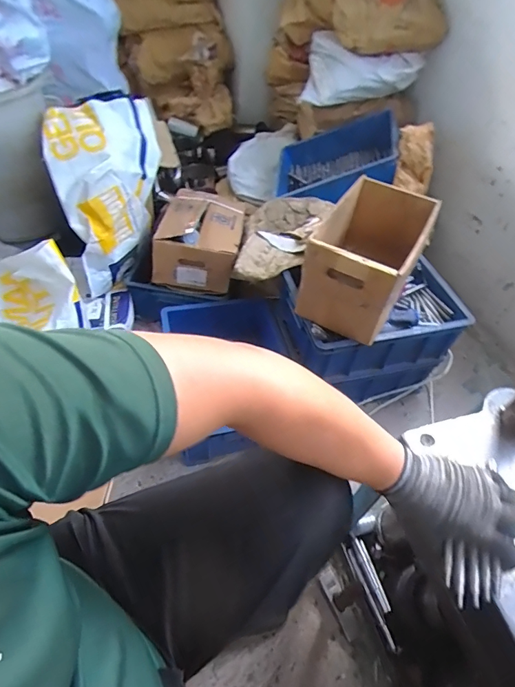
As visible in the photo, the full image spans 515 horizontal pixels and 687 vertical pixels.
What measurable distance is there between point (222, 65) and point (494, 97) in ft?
3.551

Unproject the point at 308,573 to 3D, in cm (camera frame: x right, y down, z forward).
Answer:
(5.6, 25.4, 45.5)

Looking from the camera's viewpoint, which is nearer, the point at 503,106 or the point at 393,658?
the point at 393,658

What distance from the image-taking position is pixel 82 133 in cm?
99.1

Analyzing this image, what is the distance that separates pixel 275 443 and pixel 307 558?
0.466 feet

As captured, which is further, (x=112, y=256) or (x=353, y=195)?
(x=112, y=256)

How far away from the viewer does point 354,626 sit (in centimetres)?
77.5

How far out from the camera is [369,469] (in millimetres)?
453

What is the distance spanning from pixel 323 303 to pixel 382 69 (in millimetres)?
894

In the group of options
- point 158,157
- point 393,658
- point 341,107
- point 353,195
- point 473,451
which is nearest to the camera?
point 473,451

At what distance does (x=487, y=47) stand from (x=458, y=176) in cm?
33.3

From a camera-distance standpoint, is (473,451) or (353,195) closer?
(473,451)

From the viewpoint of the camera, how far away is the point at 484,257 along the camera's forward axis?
1283 millimetres

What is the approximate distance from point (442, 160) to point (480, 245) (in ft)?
1.010

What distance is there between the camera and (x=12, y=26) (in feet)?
3.369

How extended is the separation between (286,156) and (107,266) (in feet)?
2.499

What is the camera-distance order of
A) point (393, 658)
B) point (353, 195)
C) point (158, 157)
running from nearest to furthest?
point (393, 658) < point (353, 195) < point (158, 157)

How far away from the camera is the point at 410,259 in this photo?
0.759m

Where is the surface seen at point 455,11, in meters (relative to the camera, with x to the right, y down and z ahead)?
(0.574, -0.964, 1.191)

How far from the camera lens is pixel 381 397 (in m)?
1.093

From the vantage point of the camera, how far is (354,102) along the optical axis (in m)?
1.359

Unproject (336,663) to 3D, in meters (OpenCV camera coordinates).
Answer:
(0.144, 0.585, 0.749)

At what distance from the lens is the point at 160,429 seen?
300mm
